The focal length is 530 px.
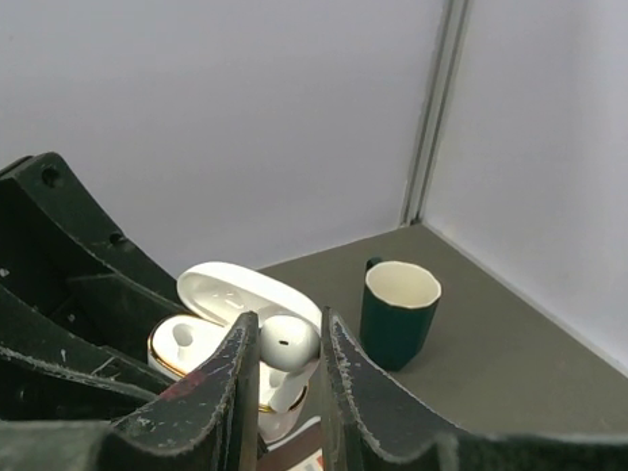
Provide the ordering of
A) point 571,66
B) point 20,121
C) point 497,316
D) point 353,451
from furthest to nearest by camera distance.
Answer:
point 497,316, point 571,66, point 20,121, point 353,451

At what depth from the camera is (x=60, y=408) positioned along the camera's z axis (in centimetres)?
17.2

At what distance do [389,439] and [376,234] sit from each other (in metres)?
0.829

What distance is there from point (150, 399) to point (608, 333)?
71.4 centimetres

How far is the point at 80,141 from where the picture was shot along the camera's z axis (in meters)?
0.601

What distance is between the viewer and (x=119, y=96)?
0.600 metres

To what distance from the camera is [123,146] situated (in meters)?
0.632

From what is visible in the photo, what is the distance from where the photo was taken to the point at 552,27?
2.234 feet

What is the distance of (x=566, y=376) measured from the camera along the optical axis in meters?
0.652

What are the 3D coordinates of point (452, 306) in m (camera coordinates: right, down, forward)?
(0.196, 0.101, 0.751)

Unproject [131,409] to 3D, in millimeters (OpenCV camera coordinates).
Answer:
(-57, 55, 164)

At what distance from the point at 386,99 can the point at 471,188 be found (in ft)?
0.652

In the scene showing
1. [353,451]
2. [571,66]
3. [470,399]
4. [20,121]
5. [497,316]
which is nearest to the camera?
[353,451]

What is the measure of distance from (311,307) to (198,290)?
0.040 meters

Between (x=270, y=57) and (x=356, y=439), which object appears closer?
(x=356, y=439)

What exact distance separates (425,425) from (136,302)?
13.9 centimetres

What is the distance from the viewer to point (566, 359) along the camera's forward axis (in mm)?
678

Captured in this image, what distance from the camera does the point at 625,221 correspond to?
2.161 ft

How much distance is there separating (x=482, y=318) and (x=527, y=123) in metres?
0.278

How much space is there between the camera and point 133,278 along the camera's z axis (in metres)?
0.188

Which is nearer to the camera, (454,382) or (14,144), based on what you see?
(14,144)

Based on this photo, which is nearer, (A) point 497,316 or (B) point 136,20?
(B) point 136,20

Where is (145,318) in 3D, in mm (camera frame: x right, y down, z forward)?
(-61, 30, 191)
